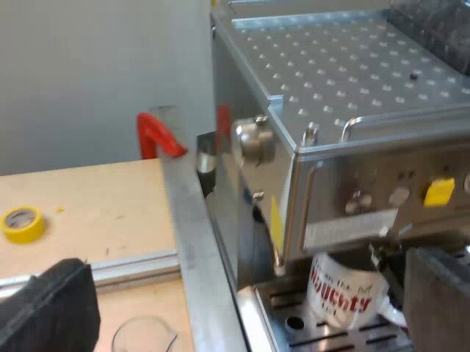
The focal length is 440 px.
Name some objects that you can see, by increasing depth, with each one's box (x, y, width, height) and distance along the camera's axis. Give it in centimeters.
silver espresso machine: [208, 0, 262, 352], 27.6 cm
black portafilter: [369, 245, 37, 65], 36.0 cm
white mug: [306, 253, 100, 76], 43.8 cm
yellow tape roll: [0, 207, 45, 36], 62.7 cm
red clamp: [137, 112, 51, 47], 73.6 cm

